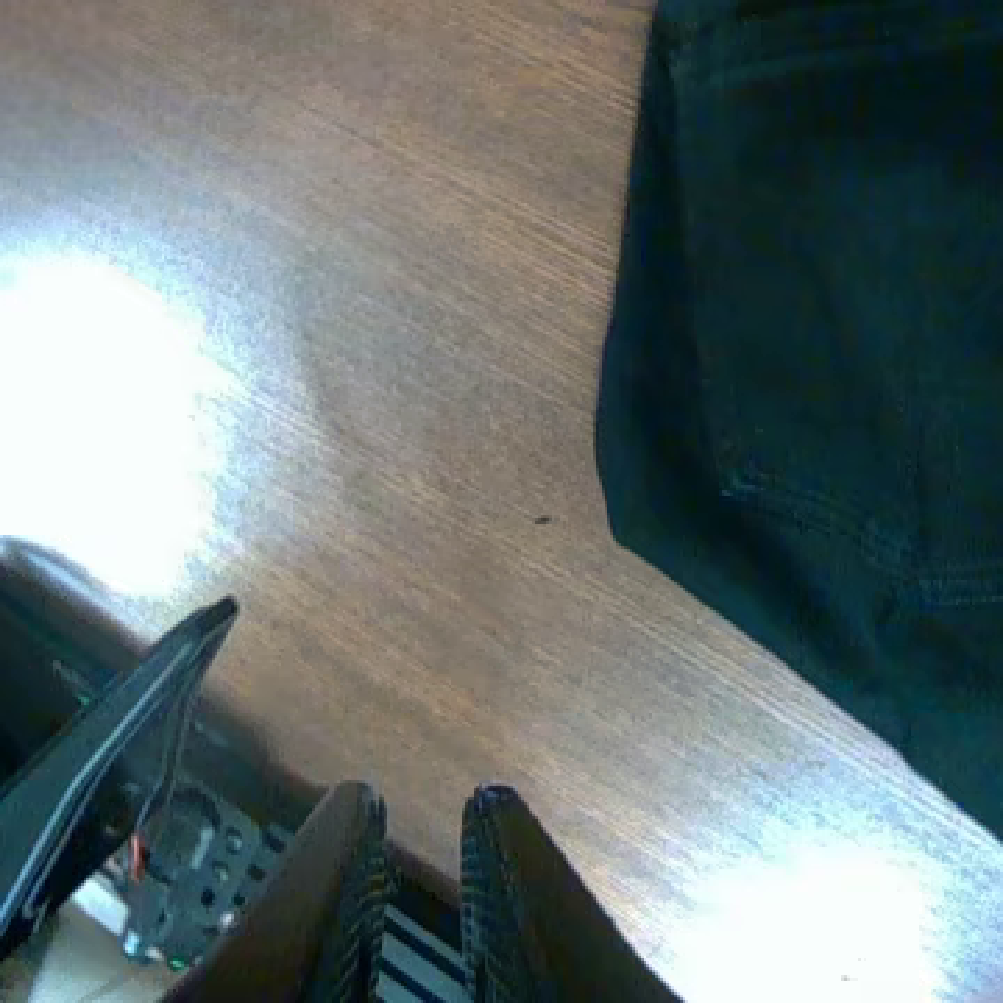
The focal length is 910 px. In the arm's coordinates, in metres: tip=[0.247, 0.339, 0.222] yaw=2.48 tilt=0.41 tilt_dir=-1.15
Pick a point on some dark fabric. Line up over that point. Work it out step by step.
Dark fabric: at (959, 413)
Spot straight below the gripper: (670, 455)
Gap right in the image ≈ 0.084 m
Gap up in the image ≈ 0.019 m
Image right, in the arm's axes = (cos(yaw), sin(yaw)) = (cos(2.48), sin(2.48)) = (-0.789, 0.614)
Image up, in the arm's axes = (-sin(yaw), cos(yaw)) = (-0.614, -0.789)
Move = gap right × image right + gap up × image up = 0.084 × (-0.789, 0.614) + 0.019 × (-0.614, -0.789) = (-0.078, 0.037) m
Target = tip + move = (0.247, 0.339) + (-0.078, 0.037) = (0.169, 0.376) m
Distance to move = √((-0.078)² + 0.037²) = 0.086 m
Lined up already (within 0.02 m)? 0.086 ≥ 0.02, so no
